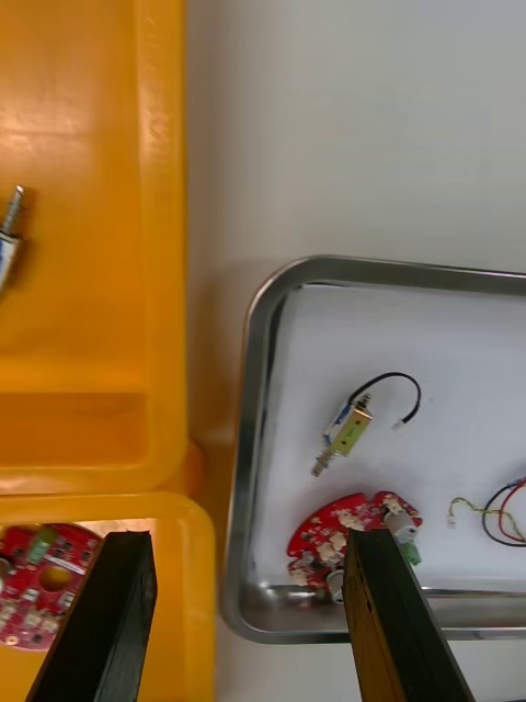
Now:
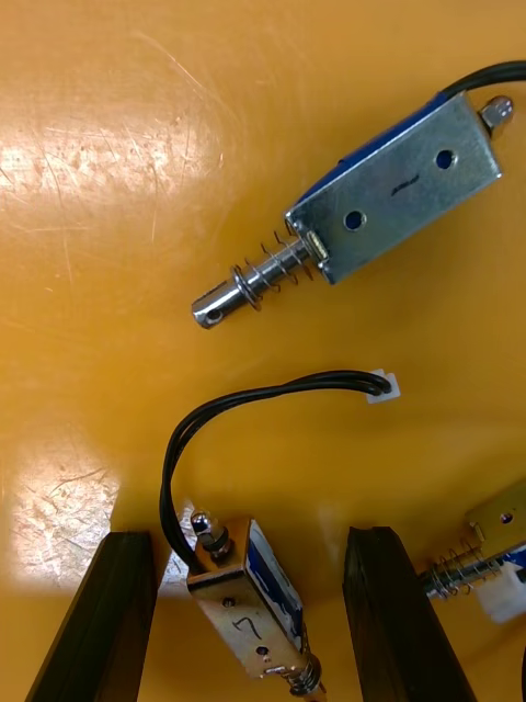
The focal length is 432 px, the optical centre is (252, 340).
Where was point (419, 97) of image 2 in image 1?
out of view
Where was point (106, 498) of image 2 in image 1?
out of view
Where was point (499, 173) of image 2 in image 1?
out of view
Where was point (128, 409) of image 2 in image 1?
out of view
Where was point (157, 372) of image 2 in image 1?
out of view
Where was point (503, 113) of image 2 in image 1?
out of view
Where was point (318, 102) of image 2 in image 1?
out of view
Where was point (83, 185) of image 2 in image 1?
out of view
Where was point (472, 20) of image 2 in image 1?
out of view
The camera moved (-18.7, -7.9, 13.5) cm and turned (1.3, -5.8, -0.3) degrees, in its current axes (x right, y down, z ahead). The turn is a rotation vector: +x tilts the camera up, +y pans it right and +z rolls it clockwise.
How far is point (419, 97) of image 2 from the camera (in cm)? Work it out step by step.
Same point in image 1: out of view, so can't triangulate
Estimated depth ≈ 7.2 cm
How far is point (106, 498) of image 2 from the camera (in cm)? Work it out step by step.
Same point in image 1: out of view, so can't triangulate
Estimated depth ≈ 9.5 cm
